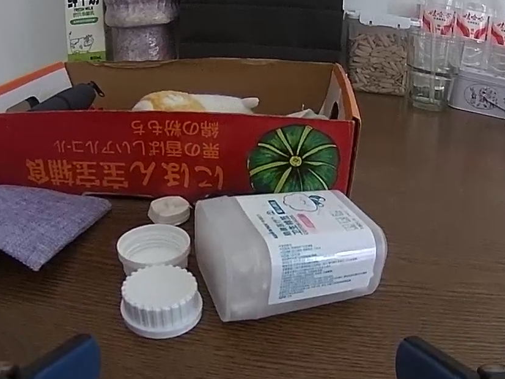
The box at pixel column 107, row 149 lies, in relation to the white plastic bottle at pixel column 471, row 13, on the left side of it in the image.
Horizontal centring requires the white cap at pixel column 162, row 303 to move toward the right.
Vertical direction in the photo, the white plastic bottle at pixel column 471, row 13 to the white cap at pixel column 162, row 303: down.
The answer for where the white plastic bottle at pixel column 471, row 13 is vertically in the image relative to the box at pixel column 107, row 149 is up.
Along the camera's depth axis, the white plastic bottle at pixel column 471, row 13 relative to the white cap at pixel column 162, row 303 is farther.
